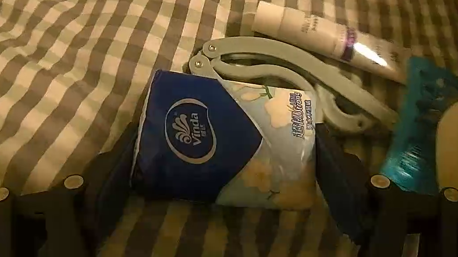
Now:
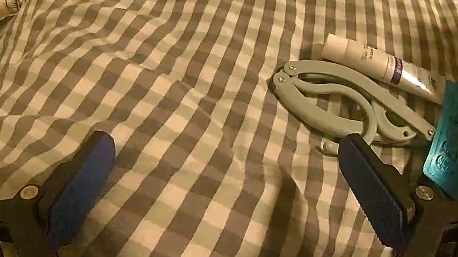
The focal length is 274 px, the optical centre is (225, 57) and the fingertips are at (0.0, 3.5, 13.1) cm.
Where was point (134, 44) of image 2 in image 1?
[36, 36]
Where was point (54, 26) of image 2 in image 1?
out of view
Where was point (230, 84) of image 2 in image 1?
[138, 74]
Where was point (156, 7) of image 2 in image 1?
out of view
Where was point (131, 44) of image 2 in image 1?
[33, 36]
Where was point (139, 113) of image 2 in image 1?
[29, 125]
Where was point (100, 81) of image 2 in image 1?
out of view
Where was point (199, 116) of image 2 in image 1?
[96, 129]
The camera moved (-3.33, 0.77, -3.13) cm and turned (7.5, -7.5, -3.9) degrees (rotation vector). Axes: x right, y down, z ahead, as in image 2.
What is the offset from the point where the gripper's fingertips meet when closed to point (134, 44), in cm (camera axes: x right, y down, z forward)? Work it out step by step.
In image 1: (36, 36)
Lens distortion: too large to triangulate
Estimated depth ≈ 18.3 cm
Right of the camera ≈ -6.3 cm
Down from the camera ≈ -0.9 cm
From the fingertips = (right, down, depth) - fingertips = (-6.3, -0.9, 18.3) - (0.0, 3.5, 13.1) = (-6.3, -4.4, 5.2) cm
Between the fingers? no
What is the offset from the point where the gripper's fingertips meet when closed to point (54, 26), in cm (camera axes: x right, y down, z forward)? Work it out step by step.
In image 1: out of view, so can't triangulate
Estimated depth ≈ 17.1 cm
Right of the camera ≈ -12.5 cm
Down from the camera ≈ -2.3 cm
From the fingertips = (right, down, depth) - fingertips = (-12.5, -2.3, 17.1) - (0.0, 3.5, 13.1) = (-12.5, -5.8, 4.0) cm
Between the fingers? no
